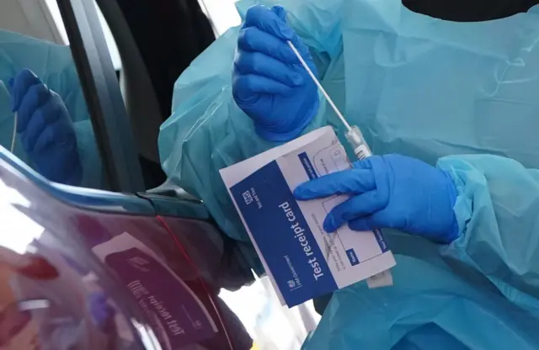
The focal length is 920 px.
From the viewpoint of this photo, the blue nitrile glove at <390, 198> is 98.0 cm away.
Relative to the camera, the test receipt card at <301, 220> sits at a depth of 98.1 cm.
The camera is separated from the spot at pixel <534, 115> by 102.4 cm.
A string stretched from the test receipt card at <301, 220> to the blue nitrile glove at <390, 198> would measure 9.8 cm.
